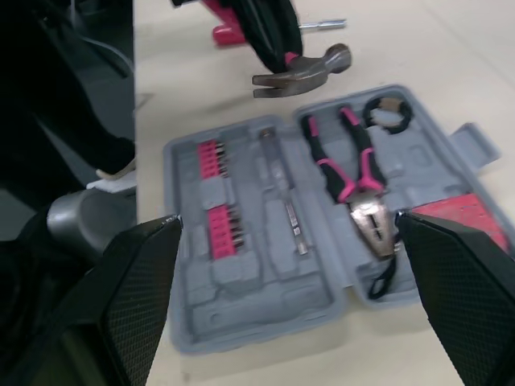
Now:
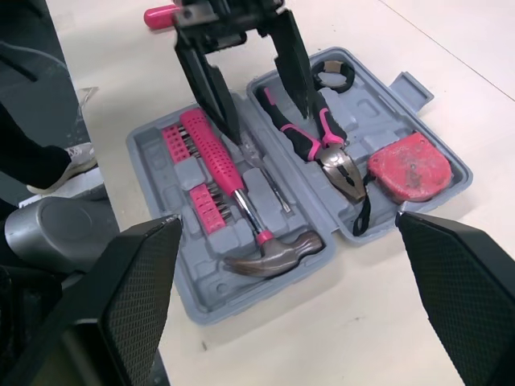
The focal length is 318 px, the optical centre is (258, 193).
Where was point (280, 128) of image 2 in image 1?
[316, 161]
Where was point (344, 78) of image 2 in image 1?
[400, 119]
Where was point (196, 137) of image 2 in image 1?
[230, 156]
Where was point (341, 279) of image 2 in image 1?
[345, 343]
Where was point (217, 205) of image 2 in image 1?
[232, 231]
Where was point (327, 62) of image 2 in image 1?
[383, 99]
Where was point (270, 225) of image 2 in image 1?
[279, 264]
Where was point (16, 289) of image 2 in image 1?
[39, 269]
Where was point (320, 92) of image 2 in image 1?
[369, 129]
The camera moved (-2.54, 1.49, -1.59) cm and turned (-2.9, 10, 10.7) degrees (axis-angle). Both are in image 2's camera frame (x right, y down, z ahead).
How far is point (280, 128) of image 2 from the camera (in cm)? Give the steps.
Match in image 1: (316, 161)
Lens distortion: small
Corrected for the turn = (316, 161) rotated by (2.9, -10, -10.7) degrees = (252, 140)
Disparity in x = 252 - 280 = -28 px
Pixels from centre = 252 - 258 = -6 px
Depth = (focal length × move right - pixels from centre × move ahead) / disparity = (318 × (-2.54) - (-6) × (-1.59)) / (-28) = (-807.72 - 9.54) / (-28) = -817.26 / (-28) = 29.2 cm
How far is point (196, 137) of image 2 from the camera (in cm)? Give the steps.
Match in image 1: (230, 156)
Lens distortion: small
Corrected for the turn = (230, 156) rotated by (2.9, -10, -10.7) degrees = (164, 150)
Disparity in x = 164 - 196 = -32 px
Pixels from centre = 164 - 258 = -94 px
Depth = (focal length × move right - pixels from centre × move ahead) / disparity = (318 × (-2.54) - (-94) × (-1.59)) / (-32) = (-807.72 - 149.46) / (-32) = -957.18 / (-32) = 29.9 cm
